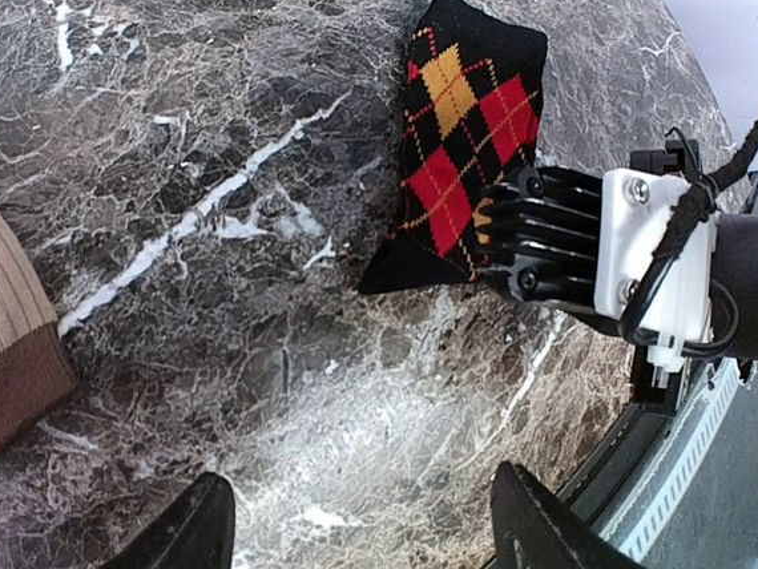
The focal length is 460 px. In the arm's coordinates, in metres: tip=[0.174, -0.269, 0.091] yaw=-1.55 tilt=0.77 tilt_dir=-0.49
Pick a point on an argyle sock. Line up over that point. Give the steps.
Argyle sock: pixel (472, 96)
Spot straight below the gripper: (271, 436)
Gap right in the picture ≈ 0.099 m
Gap up in the picture ≈ 0.164 m
Picture right, in the arm's axes = (cos(yaw), sin(yaw)) = (cos(-1.55), sin(-1.55)) = (0.021, -1.000)
Picture up, in the arm's axes = (-sin(yaw), cos(yaw)) = (1.000, 0.021)
Move = gap right · picture right + gap up · picture up = 0.099 · (0.021, -1.000) + 0.164 · (1.000, 0.021) = (0.166, -0.096) m
Target = tip + move = (0.174, -0.269) + (0.166, -0.096) = (0.340, -0.365) m
Distance to move = √(0.166² + (-0.096)²) = 0.192 m
Already lined up (within 0.02 m)? 0.192 ≥ 0.02, so no
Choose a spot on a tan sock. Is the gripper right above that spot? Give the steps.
Tan sock: pixel (5, 370)
Spot straight below the gripper: (271, 436)
Gap right in the picture ≈ -0.102 m
Gap up in the picture ≈ 0.020 m
Picture right, in the arm's axes = (cos(yaw), sin(yaw)) = (cos(-1.55), sin(-1.55)) = (0.021, -1.000)
Picture up, in the arm's axes = (-sin(yaw), cos(yaw)) = (1.000, 0.021)
Move = gap right · picture right + gap up · picture up = -0.102 · (0.021, -1.000) + 0.020 · (1.000, 0.021) = (0.018, 0.102) m
Target = tip + move = (0.174, -0.269) + (0.018, 0.102) = (0.192, -0.167) m
Distance to move = √(0.018² + 0.102²) = 0.104 m
Lined up (within 0.02 m)? 0.104 ≥ 0.02, so no
